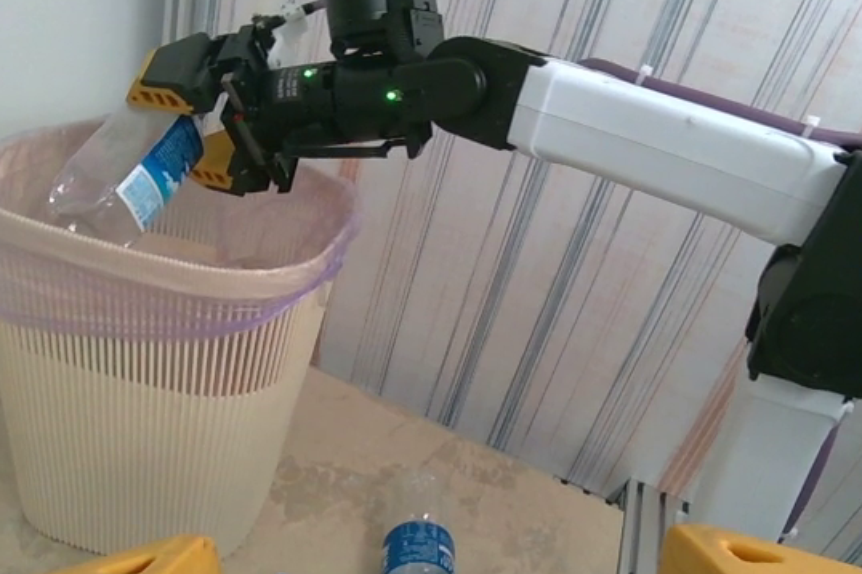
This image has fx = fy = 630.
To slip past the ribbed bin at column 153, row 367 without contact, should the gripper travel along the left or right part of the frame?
right
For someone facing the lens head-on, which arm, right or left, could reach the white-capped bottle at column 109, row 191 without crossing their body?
right
